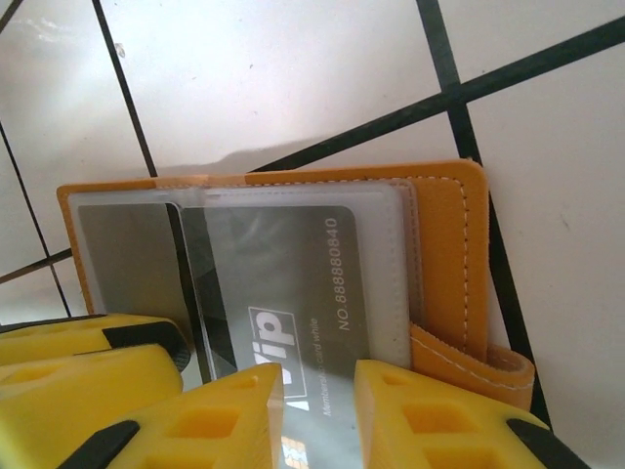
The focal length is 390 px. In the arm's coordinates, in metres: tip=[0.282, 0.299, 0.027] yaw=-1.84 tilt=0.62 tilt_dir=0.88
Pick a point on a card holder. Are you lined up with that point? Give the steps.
Card holder: at (452, 352)
Spot straight below the gripper: (327, 374)
Gap right in the picture ~ 0.030 m
Gap up in the picture ~ 0.013 m
Picture right, in the arm's axes = (cos(yaw), sin(yaw)) = (cos(-1.84), sin(-1.84)) = (-0.266, -0.964)
Picture up, in the arm's axes = (-sin(yaw), cos(yaw)) = (0.964, -0.266)
Move = gap right * picture right + gap up * picture up = 0.030 * (-0.266, -0.964) + 0.013 * (0.964, -0.266) = (0.005, -0.032) m
Target = tip + move = (0.282, 0.299) + (0.005, -0.032) = (0.287, 0.267) m
Distance to move = sqrt(0.005**2 + (-0.032)**2) = 0.032 m
Lined up (within 0.02 m)? 0.032 >= 0.02, so no
